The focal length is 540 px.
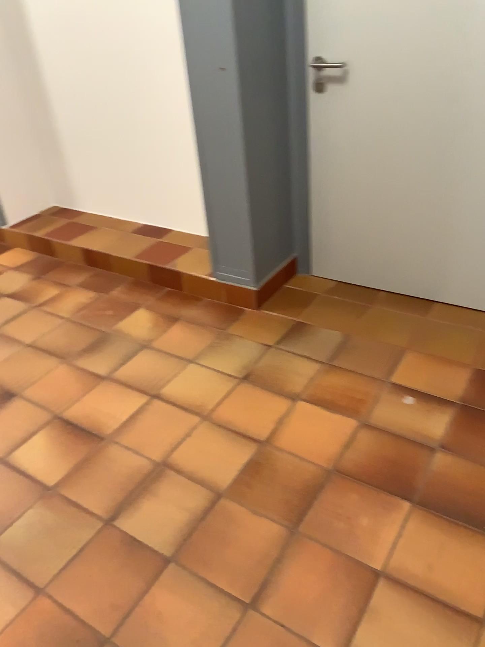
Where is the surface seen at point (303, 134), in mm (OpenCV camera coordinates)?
(274, -811, 2391)

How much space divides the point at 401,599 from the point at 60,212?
3.05 meters

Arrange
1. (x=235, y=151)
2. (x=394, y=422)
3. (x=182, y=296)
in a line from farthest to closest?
(x=182, y=296)
(x=235, y=151)
(x=394, y=422)

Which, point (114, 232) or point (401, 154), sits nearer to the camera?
point (401, 154)

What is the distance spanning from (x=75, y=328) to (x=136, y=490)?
108cm

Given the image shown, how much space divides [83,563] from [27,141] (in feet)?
9.11

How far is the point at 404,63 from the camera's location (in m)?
2.03

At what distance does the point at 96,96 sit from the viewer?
2.96 metres

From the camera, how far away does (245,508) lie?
160 cm

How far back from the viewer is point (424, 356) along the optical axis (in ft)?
7.05

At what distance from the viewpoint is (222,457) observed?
178 cm

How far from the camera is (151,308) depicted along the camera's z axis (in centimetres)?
263

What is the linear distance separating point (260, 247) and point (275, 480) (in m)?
1.19

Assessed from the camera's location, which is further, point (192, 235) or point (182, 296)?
point (192, 235)

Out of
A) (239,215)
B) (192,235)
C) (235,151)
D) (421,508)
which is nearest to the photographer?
(421,508)

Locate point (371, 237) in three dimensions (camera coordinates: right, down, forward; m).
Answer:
(0.60, -0.36, 2.48)

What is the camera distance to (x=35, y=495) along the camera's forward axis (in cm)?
171

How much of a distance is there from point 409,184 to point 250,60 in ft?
2.69

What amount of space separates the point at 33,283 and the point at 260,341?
1426 millimetres

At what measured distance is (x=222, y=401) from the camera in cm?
202

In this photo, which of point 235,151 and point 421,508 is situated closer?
point 421,508

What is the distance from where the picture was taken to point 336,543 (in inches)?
58.2

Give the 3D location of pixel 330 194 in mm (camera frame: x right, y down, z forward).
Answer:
(414, -563, 2488)
